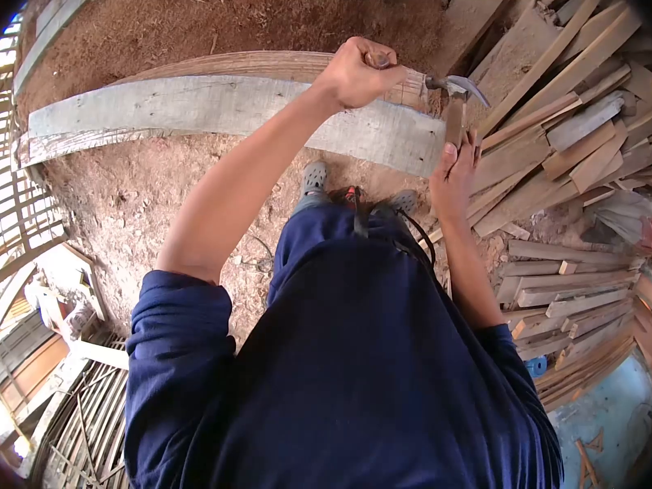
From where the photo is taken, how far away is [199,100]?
0.37 m

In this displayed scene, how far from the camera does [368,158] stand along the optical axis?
408 millimetres

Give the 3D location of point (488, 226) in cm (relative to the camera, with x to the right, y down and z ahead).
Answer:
(102.9, -11.5, 135.0)

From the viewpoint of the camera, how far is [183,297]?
187 millimetres

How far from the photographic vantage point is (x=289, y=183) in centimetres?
131.0

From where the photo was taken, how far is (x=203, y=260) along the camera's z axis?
0.796ft

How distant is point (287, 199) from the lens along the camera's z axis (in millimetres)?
1360

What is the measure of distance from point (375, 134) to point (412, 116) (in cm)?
7.3

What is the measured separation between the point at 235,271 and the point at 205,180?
4.622 ft

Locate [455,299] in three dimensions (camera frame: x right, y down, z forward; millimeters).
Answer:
(220, 93, 377)

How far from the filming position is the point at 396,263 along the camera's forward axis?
1.071ft

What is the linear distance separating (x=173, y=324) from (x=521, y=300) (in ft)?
6.56

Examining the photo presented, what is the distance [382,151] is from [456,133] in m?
0.13

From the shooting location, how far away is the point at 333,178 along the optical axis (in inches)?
51.21

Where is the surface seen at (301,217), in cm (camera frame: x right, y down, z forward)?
(-5.1, -5.5, 51.5)

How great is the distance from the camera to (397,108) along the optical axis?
0.36m

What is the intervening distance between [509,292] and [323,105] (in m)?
1.92

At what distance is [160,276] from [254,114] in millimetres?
319
